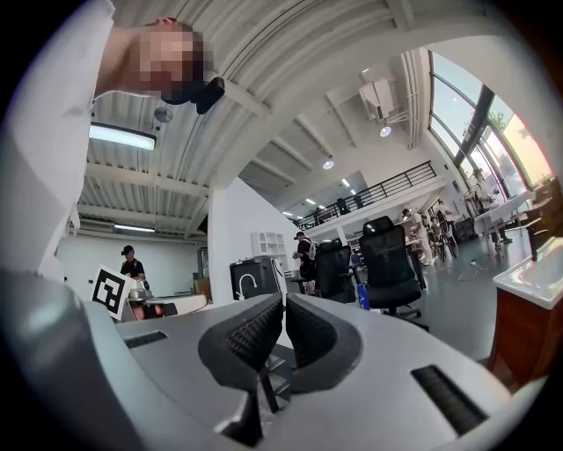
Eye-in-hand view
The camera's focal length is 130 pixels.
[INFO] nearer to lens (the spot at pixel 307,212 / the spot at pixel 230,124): The spot at pixel 230,124.
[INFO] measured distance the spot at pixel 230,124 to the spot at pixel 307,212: 812 cm.
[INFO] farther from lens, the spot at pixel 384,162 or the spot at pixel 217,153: The spot at pixel 384,162.
